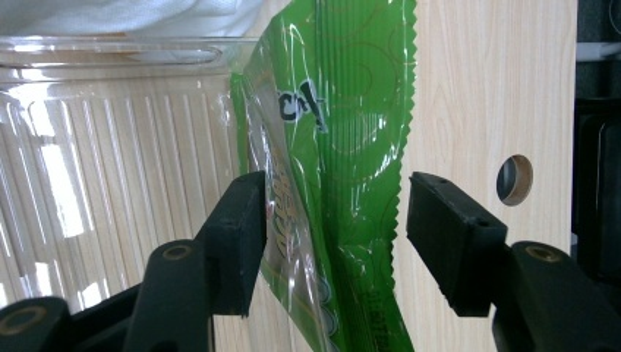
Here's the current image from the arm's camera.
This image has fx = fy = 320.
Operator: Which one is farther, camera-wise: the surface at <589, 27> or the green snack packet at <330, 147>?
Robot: surface at <589, 27>
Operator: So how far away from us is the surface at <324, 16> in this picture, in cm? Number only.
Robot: 6.9
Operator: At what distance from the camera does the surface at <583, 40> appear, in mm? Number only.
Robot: 1211
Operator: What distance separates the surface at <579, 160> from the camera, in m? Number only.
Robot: 0.758
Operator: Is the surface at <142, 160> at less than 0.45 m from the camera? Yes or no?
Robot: Yes
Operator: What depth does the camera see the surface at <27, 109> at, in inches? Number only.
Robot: 6.5
